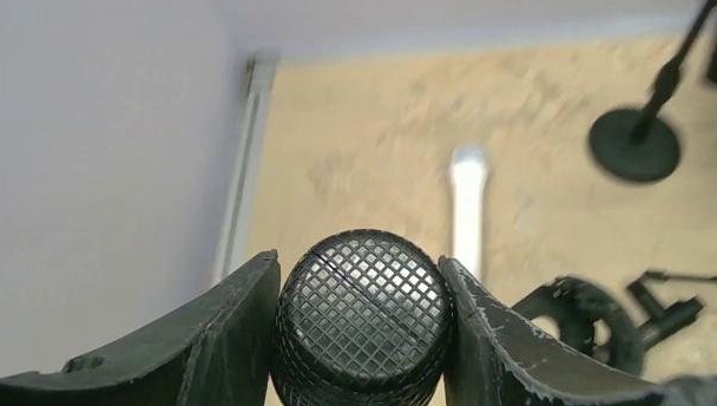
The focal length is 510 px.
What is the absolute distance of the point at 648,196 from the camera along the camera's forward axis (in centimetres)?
58.2

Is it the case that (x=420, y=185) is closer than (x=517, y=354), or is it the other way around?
(x=517, y=354)

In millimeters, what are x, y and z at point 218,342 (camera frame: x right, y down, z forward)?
(-24, 24, 91)

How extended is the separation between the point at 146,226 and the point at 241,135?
24.7 centimetres

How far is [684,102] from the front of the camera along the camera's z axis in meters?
0.624

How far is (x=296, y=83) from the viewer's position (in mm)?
763

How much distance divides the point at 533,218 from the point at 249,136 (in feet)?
1.375

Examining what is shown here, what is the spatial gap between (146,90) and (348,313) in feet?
1.755

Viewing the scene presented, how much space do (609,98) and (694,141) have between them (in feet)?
0.377

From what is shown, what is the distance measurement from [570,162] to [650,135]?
0.330 ft

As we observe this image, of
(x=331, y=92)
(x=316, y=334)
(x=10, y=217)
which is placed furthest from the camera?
(x=331, y=92)

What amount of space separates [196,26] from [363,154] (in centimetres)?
28.1

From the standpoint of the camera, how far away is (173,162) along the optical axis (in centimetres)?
61.3

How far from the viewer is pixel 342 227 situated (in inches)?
25.34

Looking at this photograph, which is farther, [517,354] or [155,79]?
[155,79]

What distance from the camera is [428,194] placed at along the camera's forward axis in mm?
640

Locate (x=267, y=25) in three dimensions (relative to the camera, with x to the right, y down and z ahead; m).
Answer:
(-0.136, -0.266, 0.755)

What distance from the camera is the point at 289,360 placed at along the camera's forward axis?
106 millimetres

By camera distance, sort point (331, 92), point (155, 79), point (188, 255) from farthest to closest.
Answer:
point (331, 92)
point (188, 255)
point (155, 79)

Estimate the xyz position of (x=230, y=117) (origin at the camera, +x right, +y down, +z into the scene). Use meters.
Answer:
(-0.192, -0.130, 0.771)

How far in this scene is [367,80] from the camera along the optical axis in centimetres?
74.1

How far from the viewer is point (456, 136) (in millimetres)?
668

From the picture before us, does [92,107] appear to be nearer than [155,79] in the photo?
Yes
